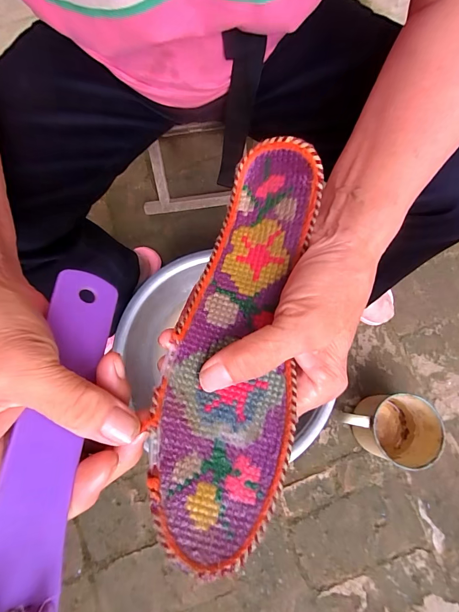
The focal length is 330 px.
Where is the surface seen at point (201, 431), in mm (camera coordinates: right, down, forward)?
(-15, 67, 175)

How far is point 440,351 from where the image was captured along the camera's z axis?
0.652 metres

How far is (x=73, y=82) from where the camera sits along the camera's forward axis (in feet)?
1.109

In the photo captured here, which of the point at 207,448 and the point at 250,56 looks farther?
the point at 250,56

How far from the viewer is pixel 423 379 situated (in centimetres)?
64.5

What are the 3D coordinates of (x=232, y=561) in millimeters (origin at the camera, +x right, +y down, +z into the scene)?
(2, 122, 156)

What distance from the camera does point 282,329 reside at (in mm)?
161

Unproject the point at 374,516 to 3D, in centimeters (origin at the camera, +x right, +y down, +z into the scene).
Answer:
(26.0, 37.7, 58.6)

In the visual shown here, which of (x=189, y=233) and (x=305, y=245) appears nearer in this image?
(x=305, y=245)

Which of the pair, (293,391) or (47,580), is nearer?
(47,580)

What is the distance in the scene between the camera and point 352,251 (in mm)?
173

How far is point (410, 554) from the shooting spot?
1.868ft

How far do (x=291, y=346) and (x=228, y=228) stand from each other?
9.1 centimetres

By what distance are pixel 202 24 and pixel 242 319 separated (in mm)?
256

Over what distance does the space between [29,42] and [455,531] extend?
94.7 centimetres

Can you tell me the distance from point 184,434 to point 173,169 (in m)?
0.697

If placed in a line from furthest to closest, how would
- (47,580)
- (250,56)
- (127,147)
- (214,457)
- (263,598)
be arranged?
1. (263,598)
2. (127,147)
3. (250,56)
4. (214,457)
5. (47,580)

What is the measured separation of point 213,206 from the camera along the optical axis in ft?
2.363

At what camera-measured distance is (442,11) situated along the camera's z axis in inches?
8.64

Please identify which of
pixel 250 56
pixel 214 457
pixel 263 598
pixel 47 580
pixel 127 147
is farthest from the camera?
pixel 263 598

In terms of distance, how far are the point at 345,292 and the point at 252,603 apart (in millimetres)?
654

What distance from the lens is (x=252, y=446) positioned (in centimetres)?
17.6

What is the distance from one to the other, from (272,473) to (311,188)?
0.160 meters
